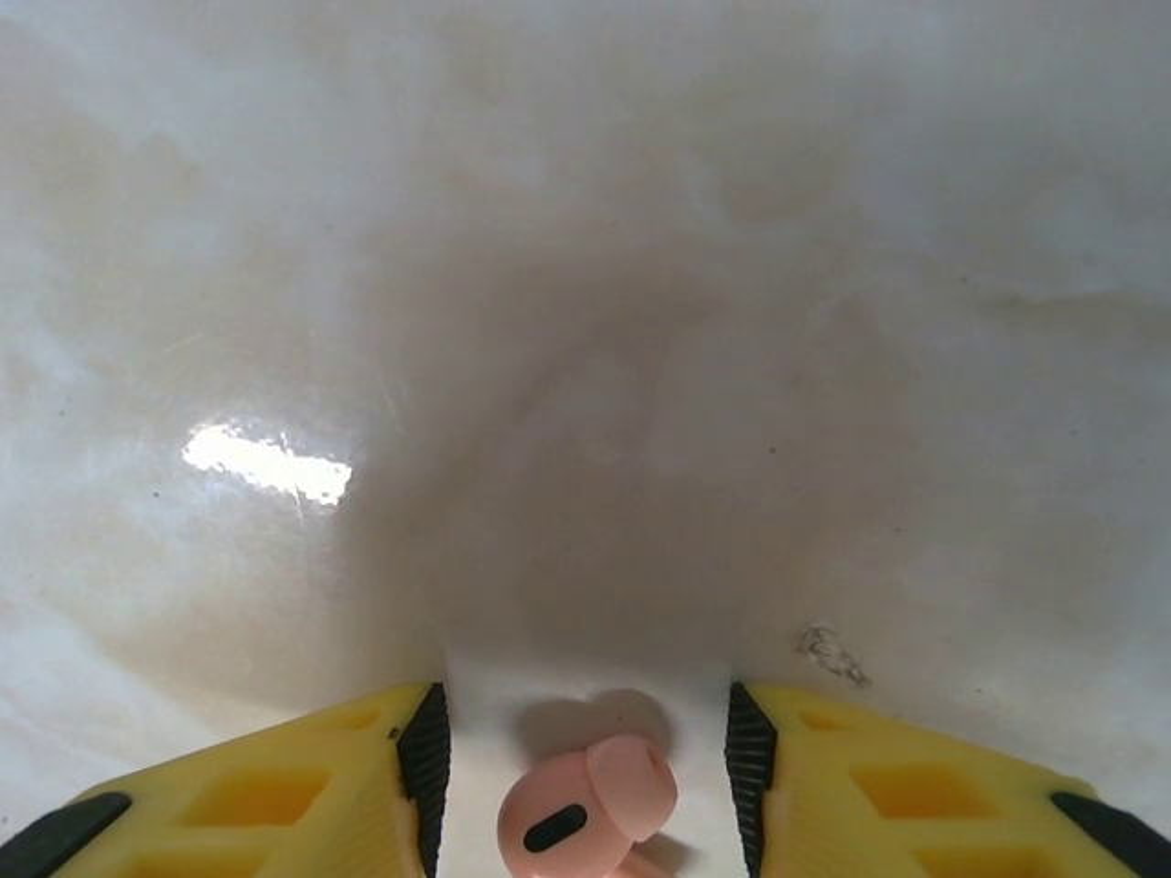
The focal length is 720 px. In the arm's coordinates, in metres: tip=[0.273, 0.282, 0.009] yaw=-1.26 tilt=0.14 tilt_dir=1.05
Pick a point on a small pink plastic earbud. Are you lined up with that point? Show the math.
Small pink plastic earbud: pixel (571, 822)
Spot straight below the gripper: (590, 718)
Error right in the picture ≈ -0.001 m
Error up in the picture ≈ -0.008 m
Picture right, in the arm's axes = (cos(yaw), sin(yaw)) = (cos(-1.26), sin(-1.26)) = (0.306, -0.952)
Picture up, in the arm's axes = (-sin(yaw), cos(yaw)) = (0.952, 0.306)
Move = error right × picture right + error up × picture up = -0.001 × (0.306, -0.952) + (-0.008) × (0.952, 0.306) = (-0.008, -0.001) m
New position = tip + move = (0.273, 0.282) + (-0.008, -0.001) = (0.265, 0.281) m
Distance to move = √((-0.008)² + (-0.001)²) = 0.008 m
Lined up (within 0.02 m)? 0.008 < 0.02, so yes
